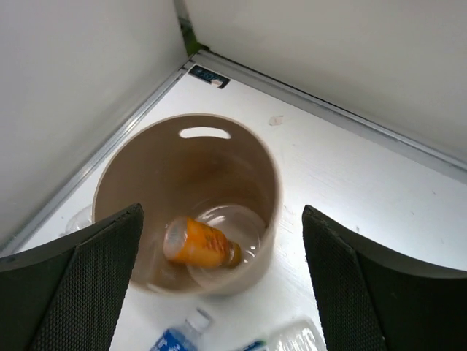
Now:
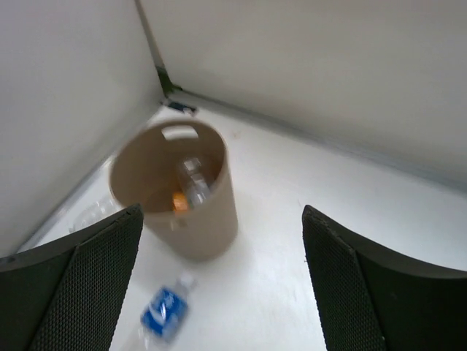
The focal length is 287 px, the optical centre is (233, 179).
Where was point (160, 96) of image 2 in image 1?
[182, 59]
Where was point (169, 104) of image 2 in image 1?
[194, 71]
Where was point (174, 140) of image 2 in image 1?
[193, 138]
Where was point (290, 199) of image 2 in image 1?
[344, 219]
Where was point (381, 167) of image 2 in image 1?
out of view
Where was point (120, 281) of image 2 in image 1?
on the gripper
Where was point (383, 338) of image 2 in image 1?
on the gripper
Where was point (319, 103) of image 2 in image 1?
[403, 87]
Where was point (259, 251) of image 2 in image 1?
[298, 289]
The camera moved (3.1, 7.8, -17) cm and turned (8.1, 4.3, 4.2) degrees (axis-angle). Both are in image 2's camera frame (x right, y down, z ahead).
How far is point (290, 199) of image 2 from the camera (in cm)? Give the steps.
In image 1: (344, 219)
Lens distortion: small
Corrected for the turn = (344, 219) rotated by (-8.1, -4.3, -4.2) degrees = (327, 252)
Parallax in y = 252 − 199 = 53 px
Pixels from centre = 252 − 179 = 73 px
Depth = (focal length × move down − pixels from centre × move ahead) / parallax = (287 × 7.8 − 73 × (-17)) / 53 = (2238.6 − (-1241)) / 53 = 3479.6 / 53 = 65.7 cm
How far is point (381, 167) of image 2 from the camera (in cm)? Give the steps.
In image 1: out of view, so can't triangulate
Depth by eye ≈ 66.9 cm
